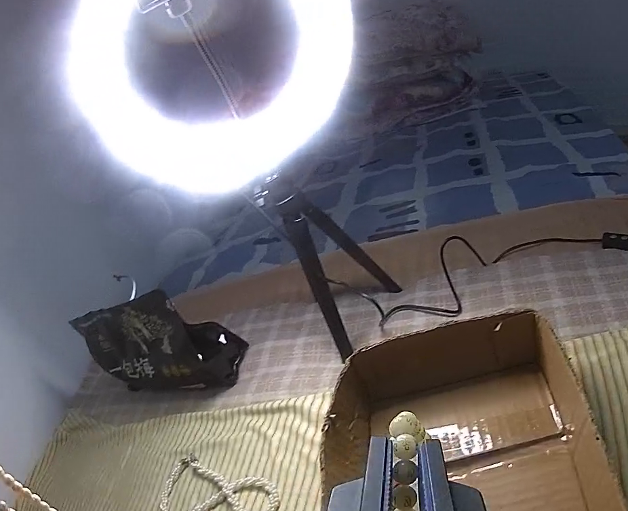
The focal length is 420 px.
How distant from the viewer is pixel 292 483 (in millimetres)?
326

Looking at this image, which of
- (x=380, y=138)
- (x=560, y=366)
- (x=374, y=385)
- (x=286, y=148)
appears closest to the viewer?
(x=560, y=366)

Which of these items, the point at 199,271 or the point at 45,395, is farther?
the point at 199,271

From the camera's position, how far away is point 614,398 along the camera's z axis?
245mm

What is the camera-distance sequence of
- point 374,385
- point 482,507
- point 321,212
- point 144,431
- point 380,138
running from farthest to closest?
point 380,138, point 144,431, point 321,212, point 374,385, point 482,507

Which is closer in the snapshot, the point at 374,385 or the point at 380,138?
the point at 374,385

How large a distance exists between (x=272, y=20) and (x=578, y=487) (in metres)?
0.42

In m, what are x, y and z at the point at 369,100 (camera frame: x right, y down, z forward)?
(0.133, -0.422, 1.072)

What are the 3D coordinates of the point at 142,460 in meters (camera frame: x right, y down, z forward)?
(-0.220, 0.231, 0.434)

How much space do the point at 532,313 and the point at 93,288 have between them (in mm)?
785

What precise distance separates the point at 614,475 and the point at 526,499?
0.08 m

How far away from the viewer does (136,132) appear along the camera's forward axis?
1.239ft

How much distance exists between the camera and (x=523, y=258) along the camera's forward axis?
43.5 centimetres

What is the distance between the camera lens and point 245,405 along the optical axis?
43.2cm

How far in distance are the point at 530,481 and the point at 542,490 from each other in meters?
0.01

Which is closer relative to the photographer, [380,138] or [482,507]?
[482,507]

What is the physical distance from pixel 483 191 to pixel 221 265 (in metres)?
0.51

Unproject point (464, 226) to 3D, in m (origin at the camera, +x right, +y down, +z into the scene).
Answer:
(0.201, -0.043, 0.540)

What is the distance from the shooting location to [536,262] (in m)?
0.42

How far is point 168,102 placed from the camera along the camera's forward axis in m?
0.37

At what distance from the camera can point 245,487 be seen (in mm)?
345

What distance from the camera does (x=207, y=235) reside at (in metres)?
1.04

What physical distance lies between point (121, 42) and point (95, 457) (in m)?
0.50
